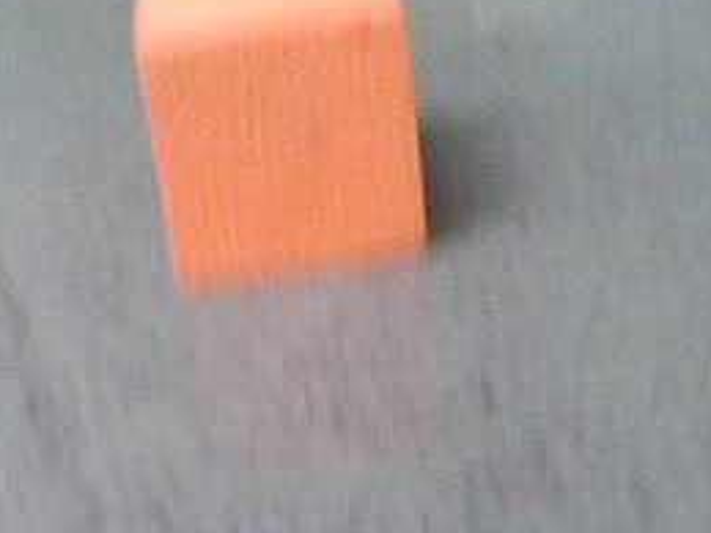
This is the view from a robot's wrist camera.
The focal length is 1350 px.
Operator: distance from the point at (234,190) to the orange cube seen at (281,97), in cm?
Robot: About 2.5 cm, straight-line.
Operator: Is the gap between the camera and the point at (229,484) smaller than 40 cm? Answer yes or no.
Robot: Yes.
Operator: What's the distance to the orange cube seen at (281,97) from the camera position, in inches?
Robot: About 11.9 in from the camera.
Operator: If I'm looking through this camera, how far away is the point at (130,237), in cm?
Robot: 35.1 cm.
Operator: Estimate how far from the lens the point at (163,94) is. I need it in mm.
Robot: About 298 mm from the camera.
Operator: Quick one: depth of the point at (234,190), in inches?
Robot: Its depth is about 12.3 in.
